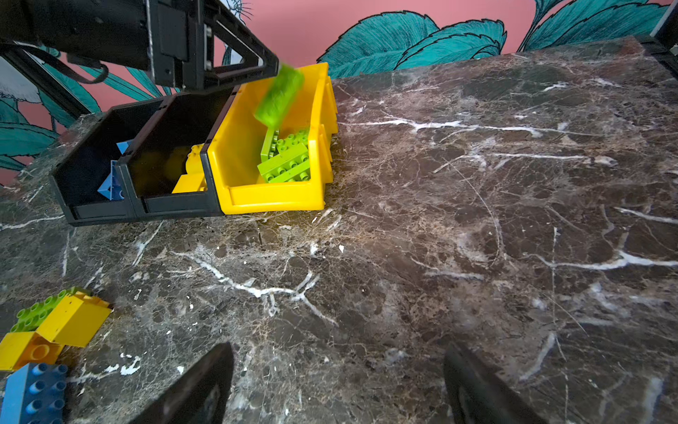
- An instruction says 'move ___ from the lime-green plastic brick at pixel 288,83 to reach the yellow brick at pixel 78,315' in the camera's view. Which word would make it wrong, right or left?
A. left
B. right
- B. right
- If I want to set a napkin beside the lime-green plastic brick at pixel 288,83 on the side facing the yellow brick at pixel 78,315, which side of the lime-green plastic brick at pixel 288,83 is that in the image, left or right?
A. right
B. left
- B. left
